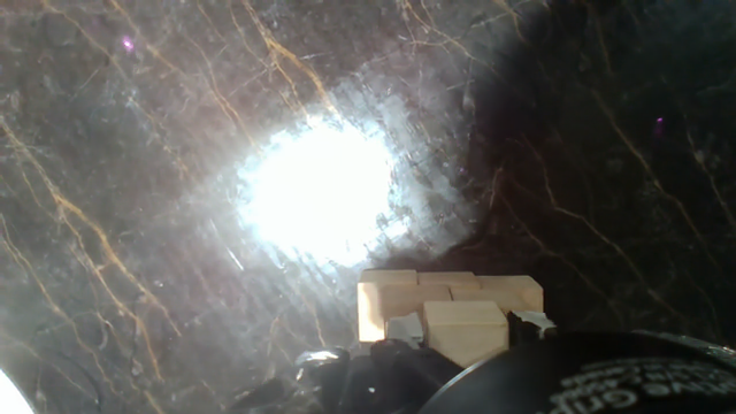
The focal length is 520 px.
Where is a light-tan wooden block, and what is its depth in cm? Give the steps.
Position in the image: (455, 280)
Edges: (419, 280), (478, 280)
Span in the image = 478 - 419 = 59 px
Actual span: about 2.9 cm
Distance from the camera = focal length * actual span / span in the image = 520 * 2.9 / 59 = 25.6 cm
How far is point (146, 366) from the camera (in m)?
0.30
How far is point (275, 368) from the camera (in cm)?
29.3
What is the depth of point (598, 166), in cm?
27.2
